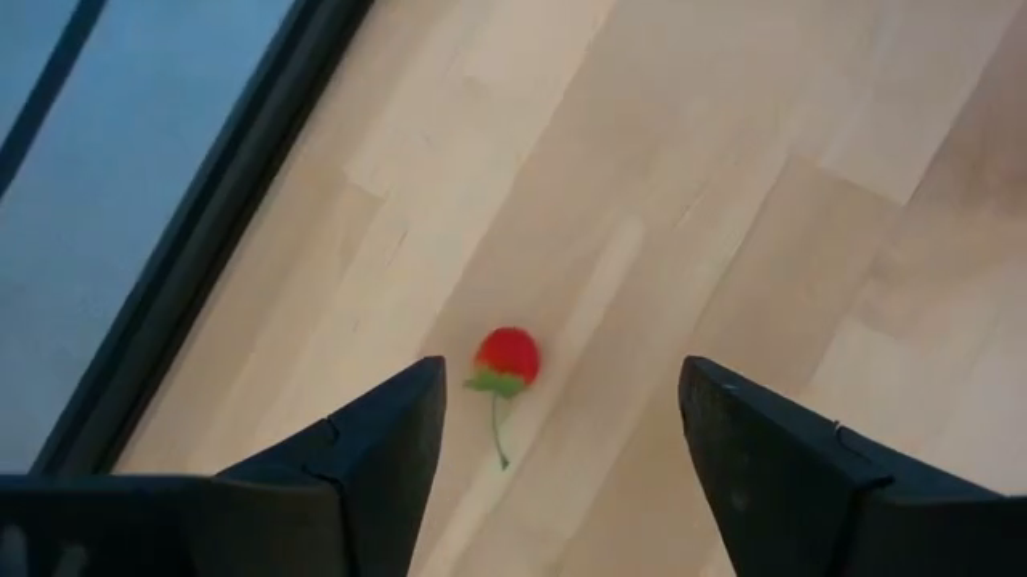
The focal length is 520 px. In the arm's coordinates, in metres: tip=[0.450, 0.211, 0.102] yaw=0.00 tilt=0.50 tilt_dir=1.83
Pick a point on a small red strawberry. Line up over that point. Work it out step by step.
Small red strawberry: at (507, 359)
Going straight down, the gripper lands at: (580, 373)
Gap right in the image ≈ -0.028 m
Gap up in the image ≈ 0.005 m
Image right, in the arm's axes = (cos(yaw), sin(yaw)) = (cos(0.00), sin(0.00)) = (1.000, 0.000)
Image up, in the arm's axes = (-sin(yaw), cos(yaw)) = (0.000, 1.000)
Move = gap right × image right + gap up × image up = -0.028 × (1.000, 0.000) + 0.005 × (0.000, 1.000) = (-0.028, 0.005) m
Target = tip + move = (0.450, 0.211) + (-0.028, 0.005) = (0.422, 0.216) m
Distance to move = √((-0.028)² + 0.005²) = 0.028 m
Lined up to begin with (within 0.02 m)? 0.028 ≥ 0.02, so no
